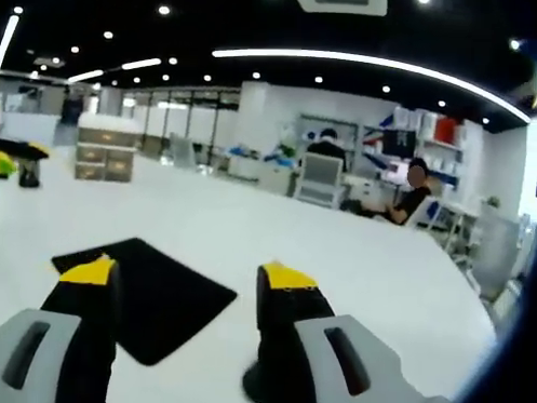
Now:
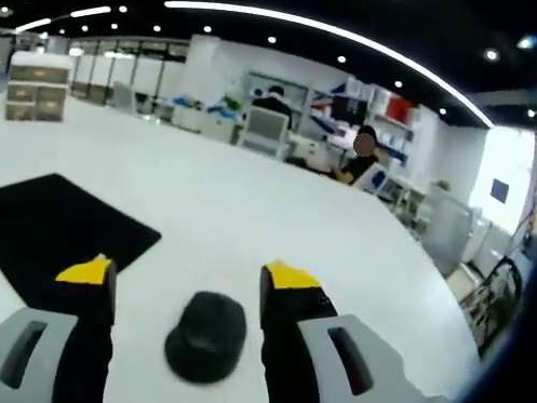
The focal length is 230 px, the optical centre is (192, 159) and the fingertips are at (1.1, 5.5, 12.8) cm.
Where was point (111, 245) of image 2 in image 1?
[193, 304]
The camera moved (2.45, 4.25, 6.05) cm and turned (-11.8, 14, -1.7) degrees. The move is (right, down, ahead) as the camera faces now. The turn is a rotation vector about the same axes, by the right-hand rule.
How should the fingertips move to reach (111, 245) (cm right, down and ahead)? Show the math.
Same point in image 1: (193, 304)
Lens distortion: too large to triangulate
Depth ≈ 25.6 cm
Right of the camera ≈ -9.9 cm
Down from the camera ≈ 10.6 cm
Offset = (right, down, depth) − fingertips = (-9.9, 10.6, 25.6) − (1.1, 5.5, 12.8) = (-11.0, 5.1, 12.8) cm
Between the fingers? no
